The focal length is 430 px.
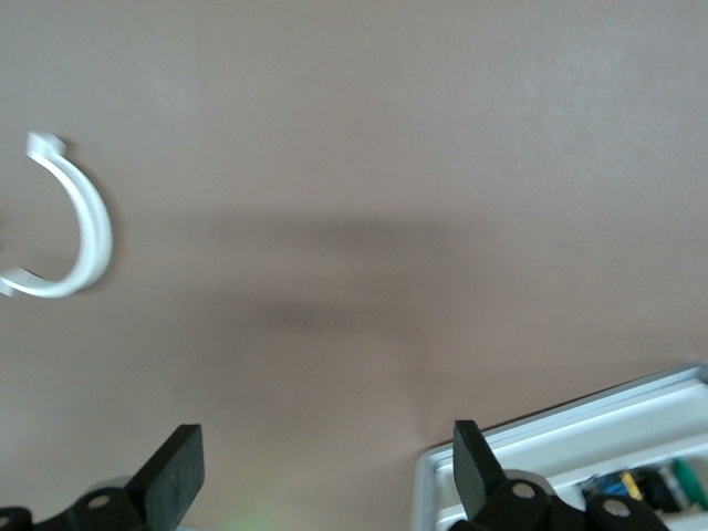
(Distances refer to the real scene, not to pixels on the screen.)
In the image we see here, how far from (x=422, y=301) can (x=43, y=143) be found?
41.4 cm

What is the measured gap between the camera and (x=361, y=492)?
0.497 metres

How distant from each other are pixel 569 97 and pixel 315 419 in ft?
1.313

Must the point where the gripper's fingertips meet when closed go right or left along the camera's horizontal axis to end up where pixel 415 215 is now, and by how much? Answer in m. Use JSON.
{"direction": "right", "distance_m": 0.063}

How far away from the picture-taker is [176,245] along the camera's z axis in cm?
45.3

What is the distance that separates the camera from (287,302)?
446 mm

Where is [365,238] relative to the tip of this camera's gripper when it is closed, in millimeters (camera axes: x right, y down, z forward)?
(18, -93, 245)

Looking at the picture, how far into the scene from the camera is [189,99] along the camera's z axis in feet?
1.329

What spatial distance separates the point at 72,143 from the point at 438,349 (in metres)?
0.433

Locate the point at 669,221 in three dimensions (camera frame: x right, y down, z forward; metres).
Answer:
(0.259, -0.040, 0.352)

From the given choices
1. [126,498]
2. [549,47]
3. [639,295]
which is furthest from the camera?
[639,295]

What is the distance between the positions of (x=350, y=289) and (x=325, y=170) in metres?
0.117

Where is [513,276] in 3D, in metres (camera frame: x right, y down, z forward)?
(0.143, 0.005, 0.391)

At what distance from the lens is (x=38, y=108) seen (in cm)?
44.0

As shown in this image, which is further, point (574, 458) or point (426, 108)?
point (574, 458)

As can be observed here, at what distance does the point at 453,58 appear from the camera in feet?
1.153

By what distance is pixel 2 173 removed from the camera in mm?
471

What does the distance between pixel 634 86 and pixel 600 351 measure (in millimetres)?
227

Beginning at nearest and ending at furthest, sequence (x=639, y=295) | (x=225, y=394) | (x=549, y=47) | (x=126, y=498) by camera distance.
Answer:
(x=126, y=498), (x=549, y=47), (x=639, y=295), (x=225, y=394)

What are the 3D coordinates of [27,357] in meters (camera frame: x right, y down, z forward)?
(-0.421, 0.112, 0.541)

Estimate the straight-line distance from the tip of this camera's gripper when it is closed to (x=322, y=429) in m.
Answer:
0.340

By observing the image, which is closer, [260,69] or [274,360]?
[260,69]

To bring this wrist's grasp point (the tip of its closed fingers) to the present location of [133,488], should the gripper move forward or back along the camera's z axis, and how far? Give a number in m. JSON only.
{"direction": "back", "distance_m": 0.050}

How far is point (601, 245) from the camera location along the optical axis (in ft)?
1.209

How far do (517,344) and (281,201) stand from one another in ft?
0.868

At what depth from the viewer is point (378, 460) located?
1.571 ft

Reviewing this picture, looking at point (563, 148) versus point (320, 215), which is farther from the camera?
point (320, 215)
